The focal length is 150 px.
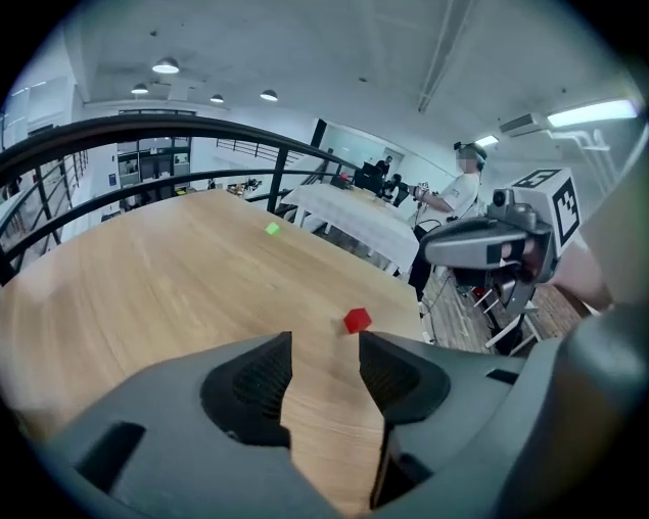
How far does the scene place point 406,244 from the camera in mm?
838

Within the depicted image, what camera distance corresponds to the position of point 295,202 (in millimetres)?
965

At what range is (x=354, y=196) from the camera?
1.249m

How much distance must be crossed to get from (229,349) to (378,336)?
0.080m

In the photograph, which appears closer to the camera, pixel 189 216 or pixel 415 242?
pixel 189 216

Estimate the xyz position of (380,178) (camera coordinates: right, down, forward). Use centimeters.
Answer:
(81.4, -117.7, 200.0)

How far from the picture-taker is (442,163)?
139.91 inches

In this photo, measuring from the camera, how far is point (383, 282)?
15.33 inches

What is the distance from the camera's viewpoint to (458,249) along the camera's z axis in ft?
0.353

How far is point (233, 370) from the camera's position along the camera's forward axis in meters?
0.047

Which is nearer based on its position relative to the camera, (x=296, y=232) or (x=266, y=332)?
(x=266, y=332)

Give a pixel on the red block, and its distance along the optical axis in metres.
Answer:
(356,320), 0.232 metres

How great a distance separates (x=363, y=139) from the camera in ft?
14.430

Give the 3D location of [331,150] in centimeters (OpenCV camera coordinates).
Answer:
(25.7, -396.6, 489.8)

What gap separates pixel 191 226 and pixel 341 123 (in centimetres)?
553.2

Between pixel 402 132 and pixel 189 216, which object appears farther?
pixel 402 132

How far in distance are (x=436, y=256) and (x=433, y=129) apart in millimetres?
5711

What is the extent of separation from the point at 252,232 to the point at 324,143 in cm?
619.5
